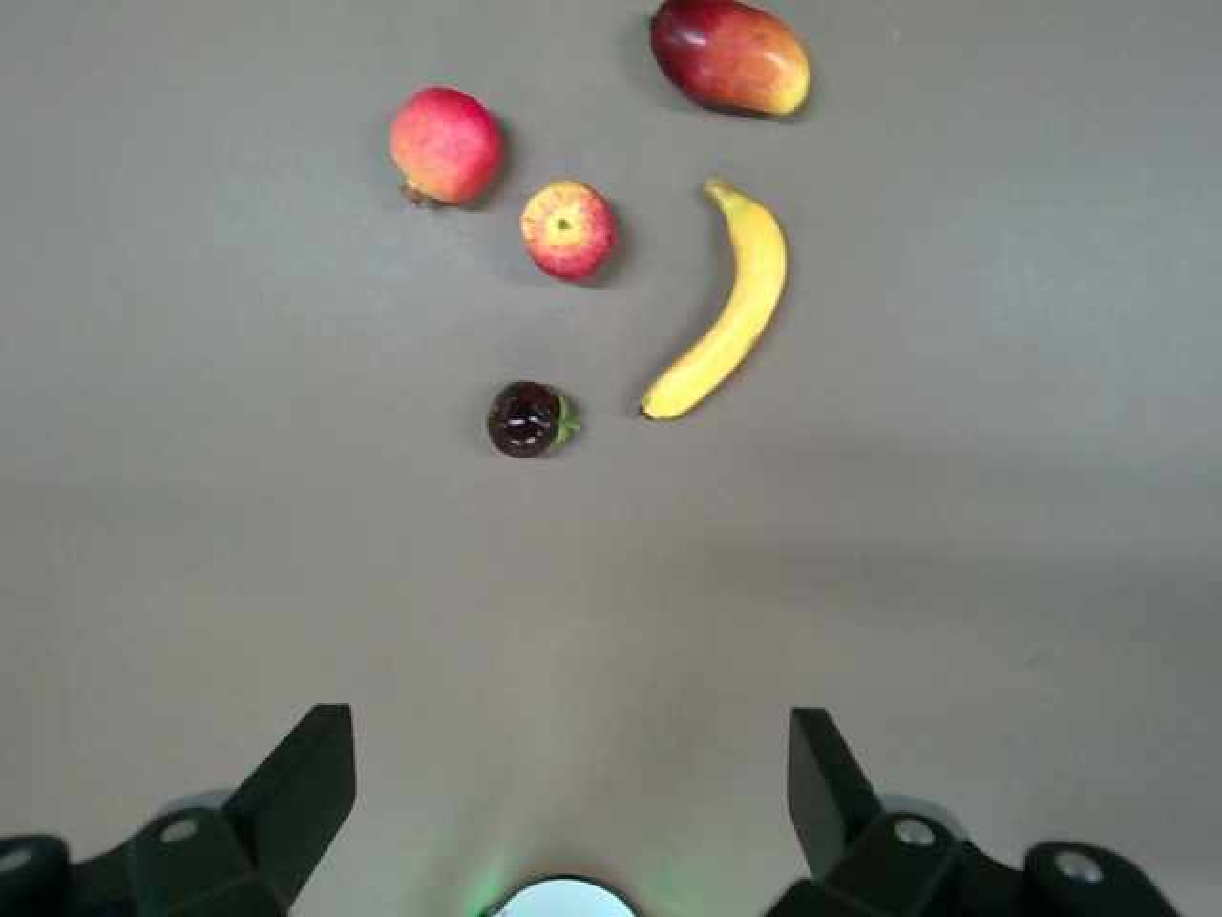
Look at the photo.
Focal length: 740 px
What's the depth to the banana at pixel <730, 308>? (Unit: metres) 0.566 m.
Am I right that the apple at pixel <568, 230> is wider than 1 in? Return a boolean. True
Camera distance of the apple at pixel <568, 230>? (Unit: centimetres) 53.4 cm.
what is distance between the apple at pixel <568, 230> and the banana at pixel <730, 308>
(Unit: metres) 0.136 m.
